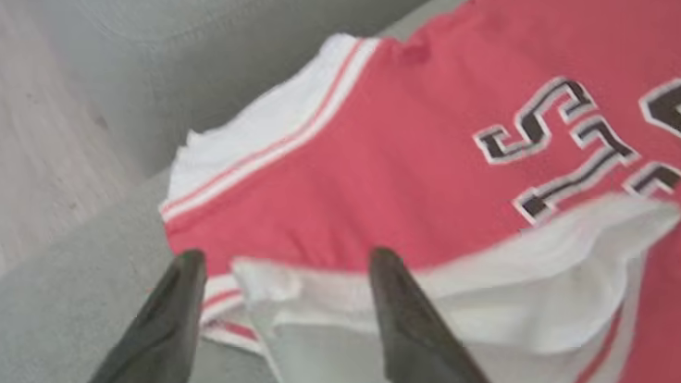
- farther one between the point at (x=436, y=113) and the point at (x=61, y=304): The point at (x=436, y=113)
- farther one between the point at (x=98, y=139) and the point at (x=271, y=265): The point at (x=98, y=139)
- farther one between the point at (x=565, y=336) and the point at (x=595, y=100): The point at (x=595, y=100)
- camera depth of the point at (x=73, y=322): 18.8 centimeters
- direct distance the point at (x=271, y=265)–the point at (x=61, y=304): 10.5 centimeters
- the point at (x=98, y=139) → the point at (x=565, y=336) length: 81.9 centimeters
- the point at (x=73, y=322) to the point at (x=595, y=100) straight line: 26.4 centimeters
